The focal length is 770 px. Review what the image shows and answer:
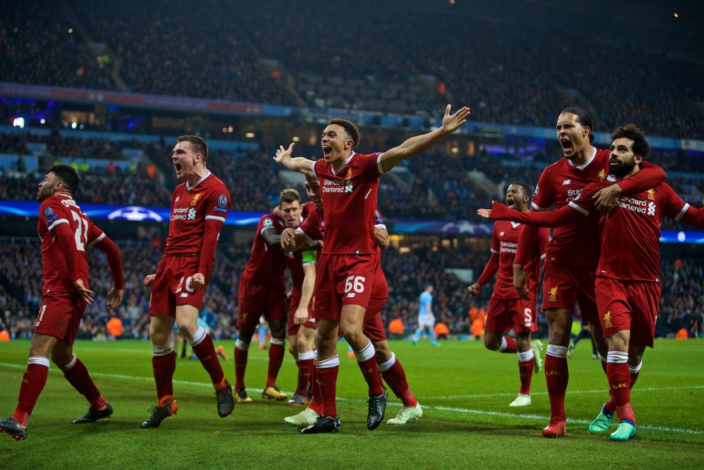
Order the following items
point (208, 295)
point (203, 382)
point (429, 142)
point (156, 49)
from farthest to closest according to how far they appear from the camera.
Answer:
point (156, 49)
point (208, 295)
point (203, 382)
point (429, 142)

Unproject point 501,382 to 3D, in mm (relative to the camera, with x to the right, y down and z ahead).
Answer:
(2541, 2500, 13016)

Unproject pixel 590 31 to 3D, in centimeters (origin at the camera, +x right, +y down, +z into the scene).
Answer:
(1624, -1379, 5206)

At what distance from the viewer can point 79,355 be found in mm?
20984

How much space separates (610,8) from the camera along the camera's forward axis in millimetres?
44969

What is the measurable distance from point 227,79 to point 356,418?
1632 inches

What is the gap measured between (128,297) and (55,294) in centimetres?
2893

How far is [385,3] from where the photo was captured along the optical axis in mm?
55938

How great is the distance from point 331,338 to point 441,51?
50.9m

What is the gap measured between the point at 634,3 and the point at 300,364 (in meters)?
38.6

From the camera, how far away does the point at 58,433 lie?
22.5ft

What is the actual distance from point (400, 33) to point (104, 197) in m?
28.3

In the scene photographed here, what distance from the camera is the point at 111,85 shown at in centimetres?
4372

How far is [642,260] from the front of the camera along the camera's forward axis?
21.1 ft

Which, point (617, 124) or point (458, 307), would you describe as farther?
point (617, 124)

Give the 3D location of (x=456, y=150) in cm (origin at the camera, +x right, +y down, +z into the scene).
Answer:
(732, -590, 5344)

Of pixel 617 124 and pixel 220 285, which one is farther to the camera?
pixel 617 124

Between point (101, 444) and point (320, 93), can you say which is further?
point (320, 93)

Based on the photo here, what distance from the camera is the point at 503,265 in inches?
410

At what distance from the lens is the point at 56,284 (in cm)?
707

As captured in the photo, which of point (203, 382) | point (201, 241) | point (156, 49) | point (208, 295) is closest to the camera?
point (201, 241)

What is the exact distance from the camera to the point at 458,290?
134ft

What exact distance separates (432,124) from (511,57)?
1125 centimetres
